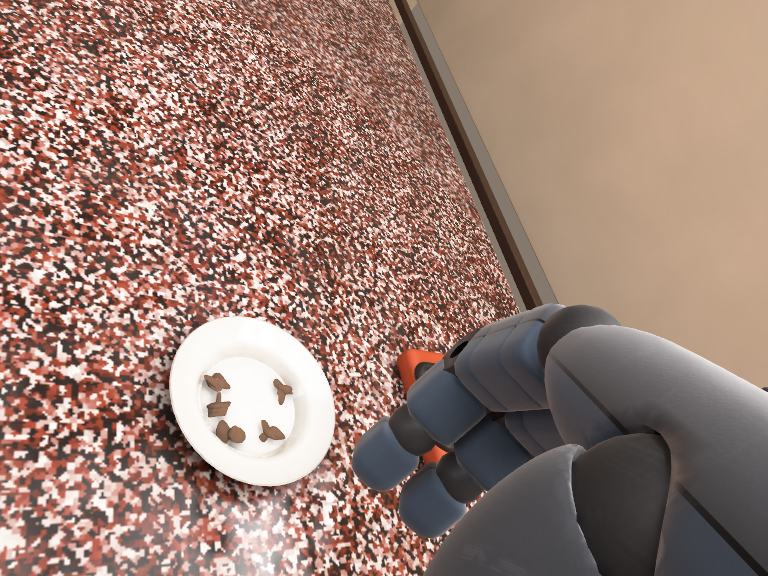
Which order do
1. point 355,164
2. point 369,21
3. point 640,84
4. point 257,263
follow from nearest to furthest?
point 257,263
point 355,164
point 640,84
point 369,21

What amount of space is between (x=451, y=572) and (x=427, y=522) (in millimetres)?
87

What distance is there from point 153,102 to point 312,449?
413 millimetres

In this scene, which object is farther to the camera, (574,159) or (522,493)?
(574,159)

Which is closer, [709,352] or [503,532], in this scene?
[503,532]

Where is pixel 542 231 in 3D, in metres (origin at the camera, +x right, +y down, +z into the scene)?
(0.313, -0.112, 1.127)

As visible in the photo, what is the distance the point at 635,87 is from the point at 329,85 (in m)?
0.557

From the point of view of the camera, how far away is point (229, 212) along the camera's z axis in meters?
0.601

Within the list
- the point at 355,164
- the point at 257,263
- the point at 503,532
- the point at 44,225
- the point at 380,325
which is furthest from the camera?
the point at 355,164

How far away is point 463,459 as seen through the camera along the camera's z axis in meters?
0.152

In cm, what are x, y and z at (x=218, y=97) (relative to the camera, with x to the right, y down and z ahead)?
(-20.3, -23.4, 70.1)

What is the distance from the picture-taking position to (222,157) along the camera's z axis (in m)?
0.643

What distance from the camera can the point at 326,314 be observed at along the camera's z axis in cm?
60.8

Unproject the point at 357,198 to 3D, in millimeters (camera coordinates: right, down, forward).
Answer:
(-36, -121, 775)

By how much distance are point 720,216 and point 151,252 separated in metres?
0.820

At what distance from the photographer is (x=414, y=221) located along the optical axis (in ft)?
2.753

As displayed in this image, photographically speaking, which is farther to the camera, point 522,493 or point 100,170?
point 100,170

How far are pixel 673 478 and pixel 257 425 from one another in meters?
0.443

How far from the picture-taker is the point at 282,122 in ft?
2.498

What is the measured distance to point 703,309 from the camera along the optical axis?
87.4 cm

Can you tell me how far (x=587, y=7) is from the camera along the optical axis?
1.146 meters

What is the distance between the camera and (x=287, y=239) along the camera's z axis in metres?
0.636

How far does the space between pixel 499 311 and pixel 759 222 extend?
0.401m
